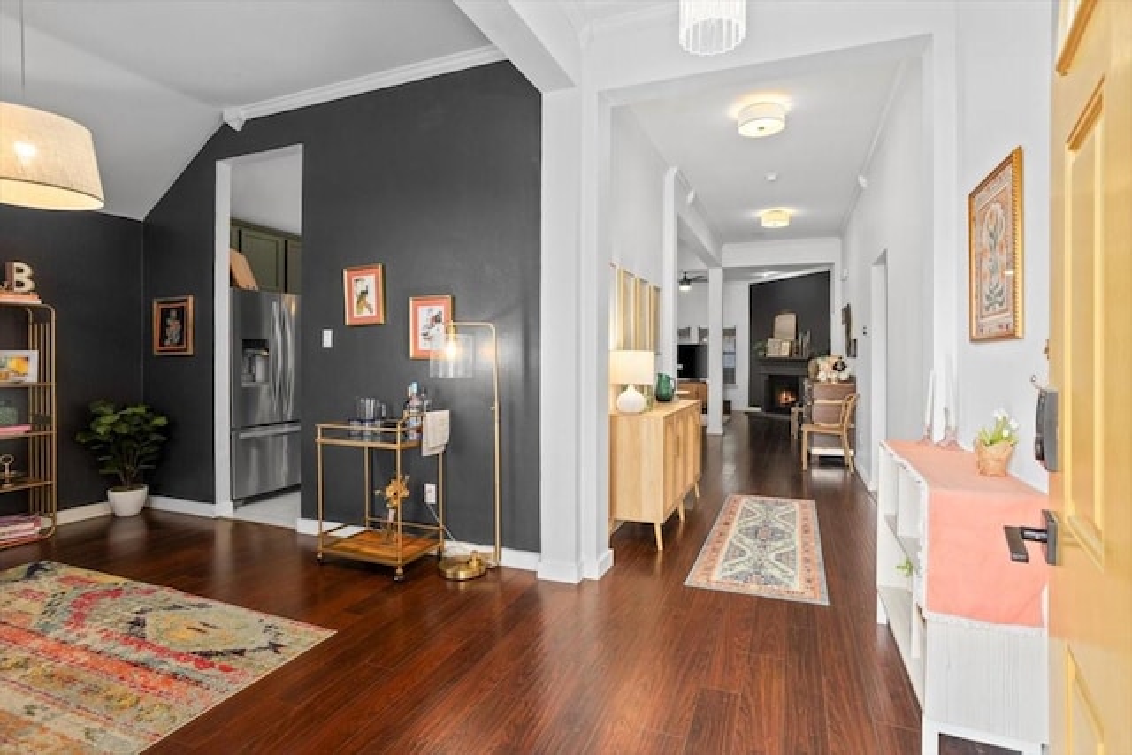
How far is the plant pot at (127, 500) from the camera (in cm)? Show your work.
Edge pixels: (107, 499), (147, 499)
True span ≈ 31.9 cm
Span in pixels = 147 - 107 = 40 px
Focal length ≈ 590 px
Distance from the camera = focal length × true span / span in pixels = 590 × 31.9 / 40 = 470.5 cm
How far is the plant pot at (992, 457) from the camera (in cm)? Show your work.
Edge pixels: (974, 452), (1014, 452)
True span ≈ 13.2 cm
Span in pixels = 1014 - 974 = 40 px
Distance from the camera = focal length × true span / span in pixels = 590 × 13.2 / 40 = 194.7 cm
